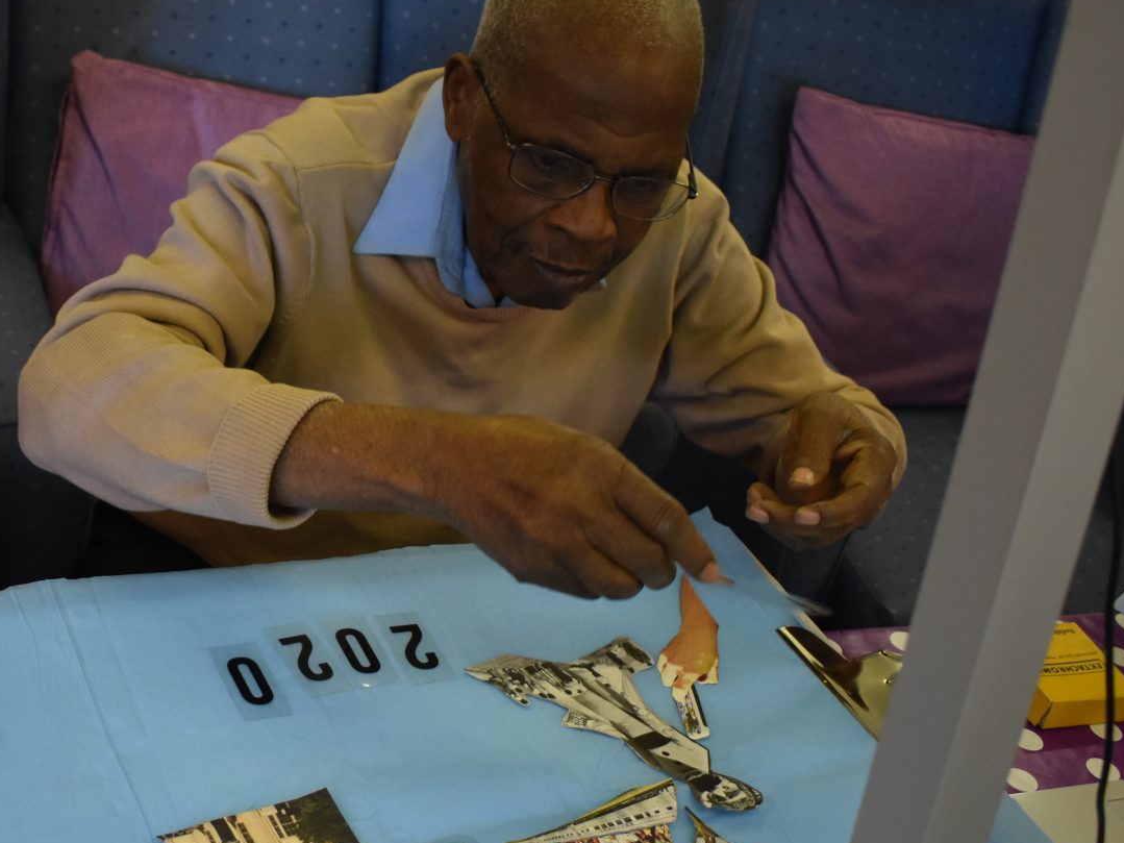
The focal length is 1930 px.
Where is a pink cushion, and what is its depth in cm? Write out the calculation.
Location: (894, 243)
Opposite edges: (877, 109), (915, 405)
Size in the image = √((915 - 877)² + (405 - 109)²) = 298 px
Real size ≈ 30.5 cm
Depth = focal length × real size / size in the image = 1930 × 30.5 / 298 = 197.5 cm
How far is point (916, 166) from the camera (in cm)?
196.1
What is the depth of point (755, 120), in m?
2.009
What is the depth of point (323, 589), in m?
1.219
